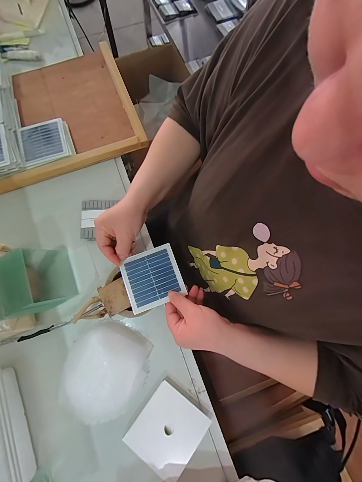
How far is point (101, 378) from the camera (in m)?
0.327
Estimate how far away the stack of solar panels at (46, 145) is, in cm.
43.8
